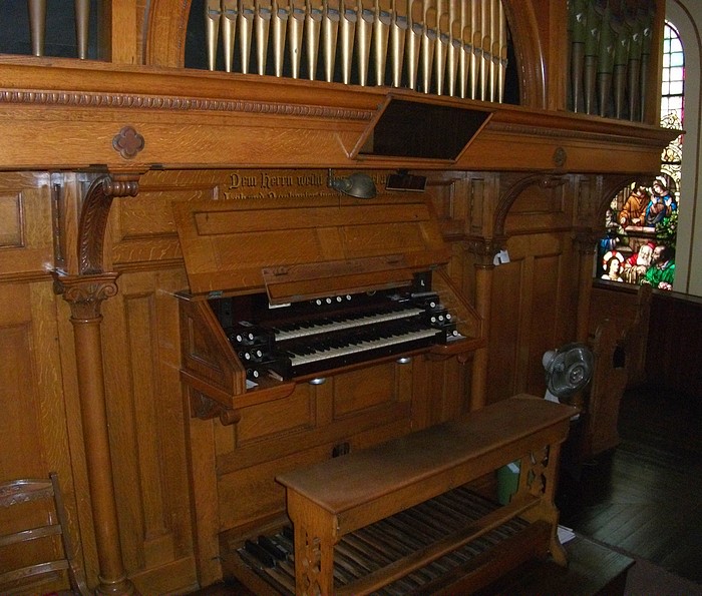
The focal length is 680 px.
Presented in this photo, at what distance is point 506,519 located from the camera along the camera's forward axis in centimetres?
369

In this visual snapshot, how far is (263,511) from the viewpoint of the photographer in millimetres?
3955

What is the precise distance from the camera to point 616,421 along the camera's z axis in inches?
231

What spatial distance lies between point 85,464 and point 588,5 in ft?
12.8

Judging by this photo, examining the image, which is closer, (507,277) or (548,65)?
(548,65)

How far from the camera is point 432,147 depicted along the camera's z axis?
342cm

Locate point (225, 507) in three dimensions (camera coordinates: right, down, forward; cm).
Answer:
(-70, 116, 380)

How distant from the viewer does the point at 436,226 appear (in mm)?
4281

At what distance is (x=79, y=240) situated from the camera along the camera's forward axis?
2916 millimetres

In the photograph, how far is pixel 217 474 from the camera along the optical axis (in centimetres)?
373

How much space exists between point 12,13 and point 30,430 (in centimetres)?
177

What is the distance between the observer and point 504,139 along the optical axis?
384 centimetres

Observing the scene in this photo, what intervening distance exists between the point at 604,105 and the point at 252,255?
8.71 feet

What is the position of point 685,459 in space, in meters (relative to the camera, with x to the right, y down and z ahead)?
(2.80, 1.35, 5.72)

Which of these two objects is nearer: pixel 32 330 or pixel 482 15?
pixel 32 330

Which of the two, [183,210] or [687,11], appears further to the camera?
[687,11]

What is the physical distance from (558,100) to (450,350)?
5.30 feet

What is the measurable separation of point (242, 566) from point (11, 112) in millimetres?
2450

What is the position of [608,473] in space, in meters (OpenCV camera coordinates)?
(2.04, 1.39, 5.42)

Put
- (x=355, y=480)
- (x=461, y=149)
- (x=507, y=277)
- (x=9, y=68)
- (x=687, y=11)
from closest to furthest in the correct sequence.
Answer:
(x=9, y=68) < (x=355, y=480) < (x=461, y=149) < (x=507, y=277) < (x=687, y=11)

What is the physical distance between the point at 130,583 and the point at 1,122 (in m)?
2.26

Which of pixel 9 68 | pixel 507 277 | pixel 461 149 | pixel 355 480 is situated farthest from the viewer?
pixel 507 277

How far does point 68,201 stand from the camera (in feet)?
9.62
